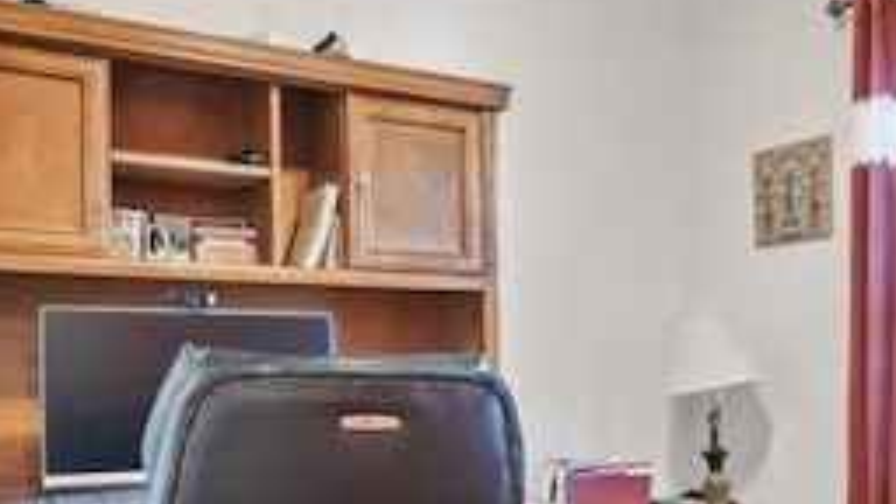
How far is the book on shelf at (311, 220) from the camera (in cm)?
255.1
